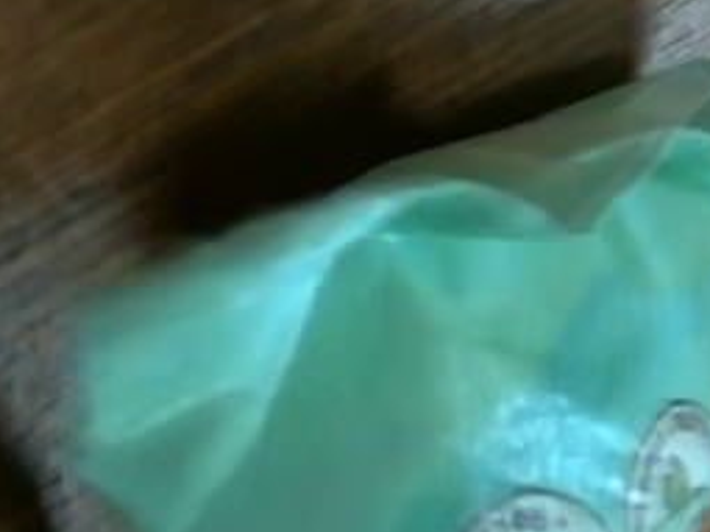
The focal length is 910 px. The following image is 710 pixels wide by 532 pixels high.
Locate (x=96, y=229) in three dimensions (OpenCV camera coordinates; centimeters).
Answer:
(-2.3, -0.3, 7.9)

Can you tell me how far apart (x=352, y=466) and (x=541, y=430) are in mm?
16

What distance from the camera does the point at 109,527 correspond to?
0.323 feet

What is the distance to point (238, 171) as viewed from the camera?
82mm

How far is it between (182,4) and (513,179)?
0.031 meters

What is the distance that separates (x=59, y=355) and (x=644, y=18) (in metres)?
0.068

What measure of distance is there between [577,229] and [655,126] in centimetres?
1.4

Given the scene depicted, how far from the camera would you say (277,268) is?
2.79 inches

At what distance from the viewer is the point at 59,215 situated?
0.077 m

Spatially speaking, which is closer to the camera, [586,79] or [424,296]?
[424,296]

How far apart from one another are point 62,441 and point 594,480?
0.167 ft

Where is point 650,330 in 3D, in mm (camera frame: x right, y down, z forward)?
(25, 5, 78)

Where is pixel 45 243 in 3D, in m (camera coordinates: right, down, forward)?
(-0.027, -0.002, 0.078)

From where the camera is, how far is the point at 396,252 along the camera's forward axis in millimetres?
72

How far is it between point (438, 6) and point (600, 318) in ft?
0.104

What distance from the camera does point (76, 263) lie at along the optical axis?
0.080m

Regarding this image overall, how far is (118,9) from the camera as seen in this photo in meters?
0.070

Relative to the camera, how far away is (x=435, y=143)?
90 millimetres

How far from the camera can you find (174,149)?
0.257ft
